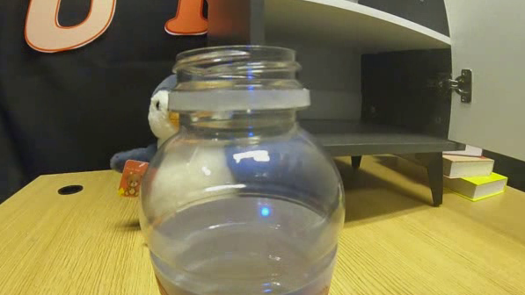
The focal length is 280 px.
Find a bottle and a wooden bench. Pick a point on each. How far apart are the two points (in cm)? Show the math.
Bottle: pixel (243, 226), depth ≈ 7.5 cm
Wooden bench: pixel (53, 270), depth ≈ 25.1 cm
Gap in the image plane ≈ 24.0 cm
Depth gap = 25.1 - 7.5 = 17.6 cm
Straight-line distance = √(gap in the image plane² + depth gap²) = √(24.0² + 17.6²) = 29.8 cm
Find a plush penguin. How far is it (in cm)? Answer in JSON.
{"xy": [158, 121], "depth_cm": 29.6}
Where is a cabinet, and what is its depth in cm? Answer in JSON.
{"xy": [387, 47], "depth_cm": 41.8}
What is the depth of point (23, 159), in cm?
62.2
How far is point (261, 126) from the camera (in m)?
0.078
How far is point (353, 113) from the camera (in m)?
0.576
